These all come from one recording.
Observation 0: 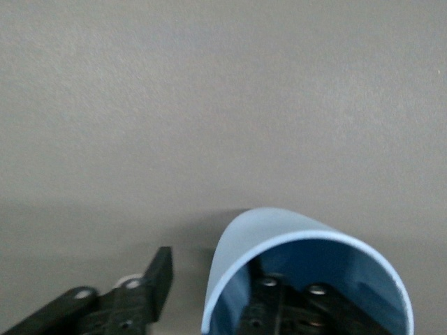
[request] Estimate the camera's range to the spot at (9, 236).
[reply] Estimated at 189 millimetres.
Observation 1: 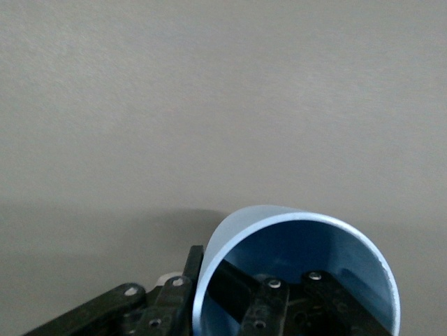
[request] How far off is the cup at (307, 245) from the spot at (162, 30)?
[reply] 198 millimetres
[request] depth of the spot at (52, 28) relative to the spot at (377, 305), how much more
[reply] Something like 83 millimetres.
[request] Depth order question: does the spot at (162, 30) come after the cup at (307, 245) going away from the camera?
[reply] yes
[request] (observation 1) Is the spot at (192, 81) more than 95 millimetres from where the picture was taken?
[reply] yes
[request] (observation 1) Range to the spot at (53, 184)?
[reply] About 218 millimetres.
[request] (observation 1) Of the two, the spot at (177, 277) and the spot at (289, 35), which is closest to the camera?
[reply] The spot at (177, 277) is closer to the camera.
